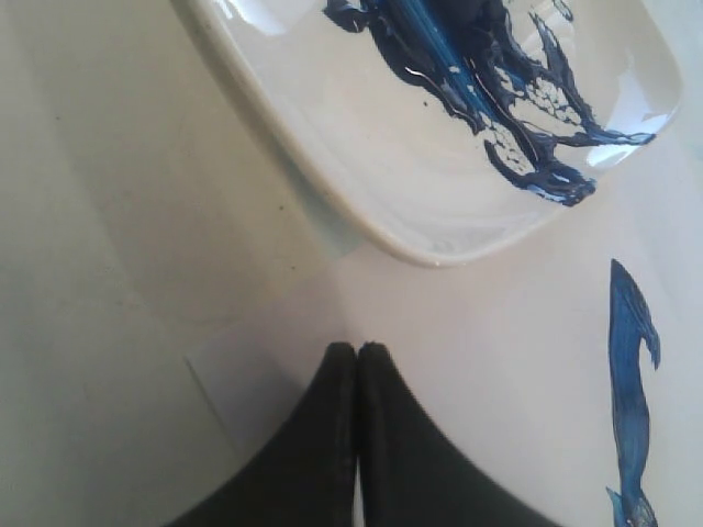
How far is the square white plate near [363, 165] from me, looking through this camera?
147 mm
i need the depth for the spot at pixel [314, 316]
133 mm
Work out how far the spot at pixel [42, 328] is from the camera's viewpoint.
98 mm
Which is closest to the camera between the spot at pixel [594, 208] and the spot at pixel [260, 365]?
the spot at pixel [260, 365]
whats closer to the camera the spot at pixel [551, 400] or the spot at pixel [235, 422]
the spot at pixel [235, 422]
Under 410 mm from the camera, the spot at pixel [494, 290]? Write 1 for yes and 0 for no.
1
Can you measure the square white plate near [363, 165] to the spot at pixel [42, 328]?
85 mm
